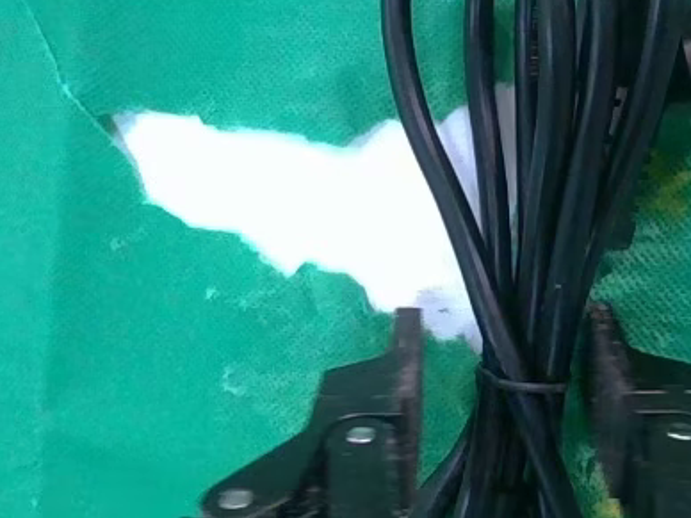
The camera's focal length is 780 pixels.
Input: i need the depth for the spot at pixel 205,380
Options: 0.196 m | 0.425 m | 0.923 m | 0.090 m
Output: 0.196 m
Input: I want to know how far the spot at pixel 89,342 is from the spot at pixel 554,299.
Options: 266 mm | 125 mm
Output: 125 mm
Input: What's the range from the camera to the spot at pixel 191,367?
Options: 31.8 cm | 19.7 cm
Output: 19.7 cm
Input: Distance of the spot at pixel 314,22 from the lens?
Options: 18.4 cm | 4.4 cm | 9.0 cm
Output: 18.4 cm
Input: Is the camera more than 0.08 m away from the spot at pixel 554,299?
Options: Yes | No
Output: Yes
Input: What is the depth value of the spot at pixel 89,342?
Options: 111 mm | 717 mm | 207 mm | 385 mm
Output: 207 mm
